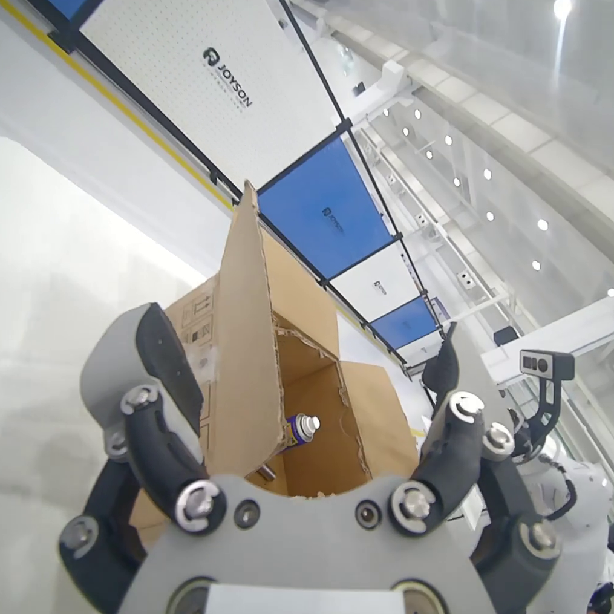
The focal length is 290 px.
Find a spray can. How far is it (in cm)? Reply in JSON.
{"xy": [297, 427], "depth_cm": 43.7}
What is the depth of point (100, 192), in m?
1.266
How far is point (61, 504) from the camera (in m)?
0.235
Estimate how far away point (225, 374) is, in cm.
22.9
